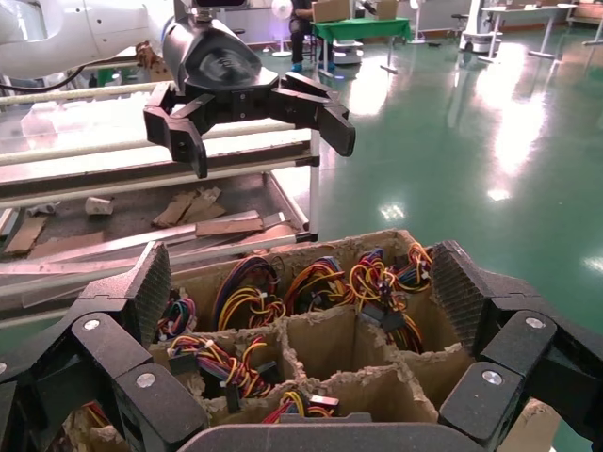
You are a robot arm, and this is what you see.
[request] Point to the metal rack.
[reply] (105, 187)
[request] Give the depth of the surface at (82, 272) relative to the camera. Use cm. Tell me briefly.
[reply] Roughly 123.9 centimeters.
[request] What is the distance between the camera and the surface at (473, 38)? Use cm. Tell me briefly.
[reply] The camera is 585.3 centimeters from the surface at (473, 38).
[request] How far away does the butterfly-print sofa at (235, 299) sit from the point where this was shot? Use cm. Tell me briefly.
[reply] I can't spot any butterfly-print sofa.
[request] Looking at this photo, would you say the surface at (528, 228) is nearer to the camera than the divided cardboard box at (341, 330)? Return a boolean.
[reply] False
